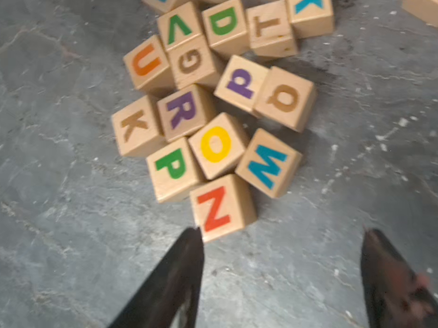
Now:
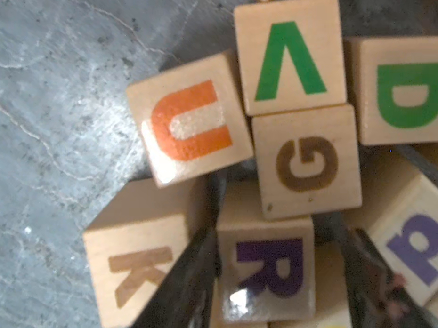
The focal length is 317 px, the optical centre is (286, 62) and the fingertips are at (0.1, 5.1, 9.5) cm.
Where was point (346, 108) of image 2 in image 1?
[201, 35]
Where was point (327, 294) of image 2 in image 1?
[210, 115]
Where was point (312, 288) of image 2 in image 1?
[201, 112]
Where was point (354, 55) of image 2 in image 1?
[205, 20]
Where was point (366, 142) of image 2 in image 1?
[211, 46]
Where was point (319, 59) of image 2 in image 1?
[187, 22]
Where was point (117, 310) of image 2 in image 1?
[125, 143]
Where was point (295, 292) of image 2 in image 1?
[194, 115]
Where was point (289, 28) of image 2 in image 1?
[175, 16]
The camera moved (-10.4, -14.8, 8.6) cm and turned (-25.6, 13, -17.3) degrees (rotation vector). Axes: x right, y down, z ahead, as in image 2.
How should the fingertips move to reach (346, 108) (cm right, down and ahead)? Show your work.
Same point in image 1: (201, 35)
Lens distortion: small
With the camera's turn undone = (201, 35) rotated by (25.6, -13, 17.3) degrees = (134, -182)
Shift in y = -182 - 108 = -290 px
Pixels from centre = -182 - 62 = -244 px
Depth = (focal length · move down - pixels from centre · move ahead) / shift = (317 · (-14.8) - (-244) · 8.6) / (-290) = (-4691.6 - (-2098.4)) / (-290) = -2593.2 / (-290) = 8.9 cm
Right of the camera = (x - centre x) · depth / focal length = (346 - 286) · 8.9 / 317 = 1.7 cm
Down from the camera = (y - centre y) · depth / focal length = (108 - 62) · 8.9 / 317 = 1.3 cm
From the fingertips = (right, down, depth) - fingertips = (1.7, 1.3, 8.9) - (0.1, 5.1, 9.5) = (1.6, -3.8, -0.6) cm
Between the fingers? no
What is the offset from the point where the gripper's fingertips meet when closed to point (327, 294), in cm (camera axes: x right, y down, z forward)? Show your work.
Same point in image 1: (210, 115)
Lens distortion: small
With the camera's turn undone = (210, 115) rotated by (25.6, -13, 17.3) degrees = (131, -71)
Shift in y = -71 - 294 = -365 px
Pixels from centre = -71 - 62 = -133 px
Depth = (focal length · move down - pixels from centre · move ahead) / shift = (317 · (-14.8) - (-133) · 8.6) / (-365) = (-4691.6 - (-1143.8)) / (-365) = -3547.8 / (-365) = 9.7 cm
Right of the camera ≈ 1.3 cm
Down from the camera ≈ 6.7 cm
From the fingertips = (right, down, depth) - fingertips = (1.3, 6.7, 9.7) - (0.1, 5.1, 9.5) = (1.2, 1.6, 0.2) cm
Between the fingers? maybe
